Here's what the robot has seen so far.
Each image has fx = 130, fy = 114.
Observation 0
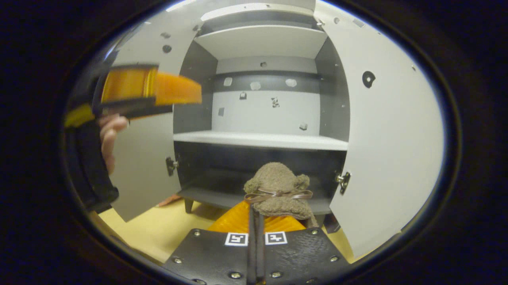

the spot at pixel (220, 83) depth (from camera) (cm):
52.3
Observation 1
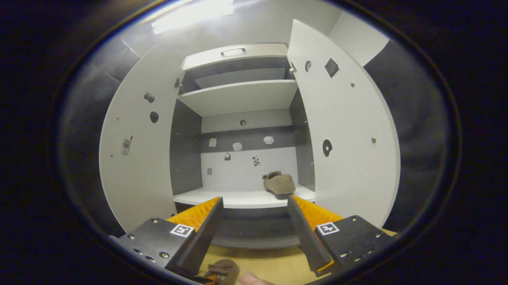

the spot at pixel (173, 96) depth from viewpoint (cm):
38.4
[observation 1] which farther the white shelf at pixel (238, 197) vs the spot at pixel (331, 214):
white shelf at pixel (238, 197)
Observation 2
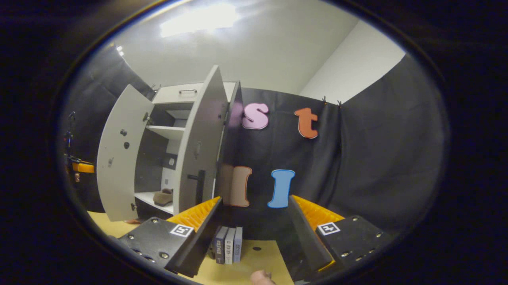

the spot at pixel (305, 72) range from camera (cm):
142.1
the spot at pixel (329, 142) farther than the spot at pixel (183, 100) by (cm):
24.7
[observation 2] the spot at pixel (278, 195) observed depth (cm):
75.6
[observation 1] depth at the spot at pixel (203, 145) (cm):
62.9
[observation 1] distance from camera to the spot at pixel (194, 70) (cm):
44.2
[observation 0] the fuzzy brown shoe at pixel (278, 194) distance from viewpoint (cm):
12.2
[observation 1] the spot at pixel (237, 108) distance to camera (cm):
59.9
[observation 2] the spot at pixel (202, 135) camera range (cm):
30.9
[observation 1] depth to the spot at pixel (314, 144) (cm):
32.1
